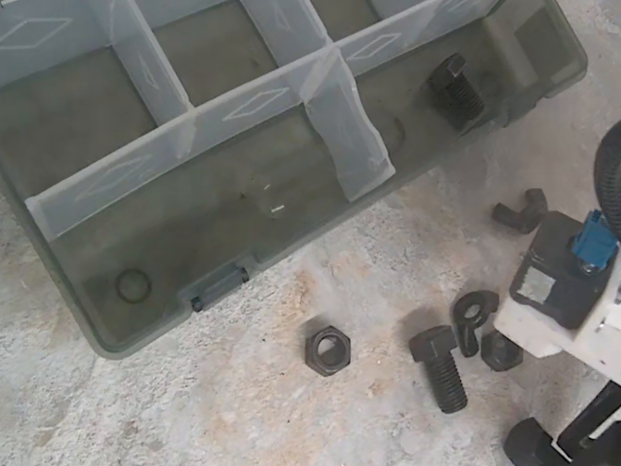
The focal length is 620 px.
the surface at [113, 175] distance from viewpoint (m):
0.268
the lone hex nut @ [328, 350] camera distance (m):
0.312
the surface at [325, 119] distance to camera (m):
0.324
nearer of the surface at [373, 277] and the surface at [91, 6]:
surface at [91, 6]
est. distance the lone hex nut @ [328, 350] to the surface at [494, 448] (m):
0.108
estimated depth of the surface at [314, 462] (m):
0.298
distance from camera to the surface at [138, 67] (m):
0.304
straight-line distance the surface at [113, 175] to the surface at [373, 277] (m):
0.139
